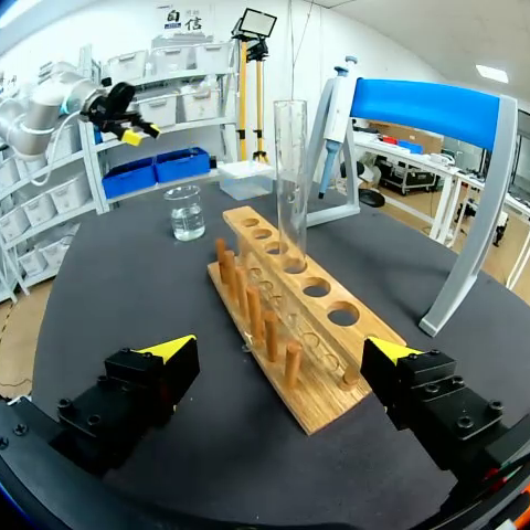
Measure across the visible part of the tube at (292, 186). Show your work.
True size ≈ 2.1 cm
Edges: (277, 187), (309, 186)
Apparent size = √((309 − 277)² + (187 − 186)²) = 32 px
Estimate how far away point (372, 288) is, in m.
0.285
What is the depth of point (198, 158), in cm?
151.9
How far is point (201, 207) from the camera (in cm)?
51.4
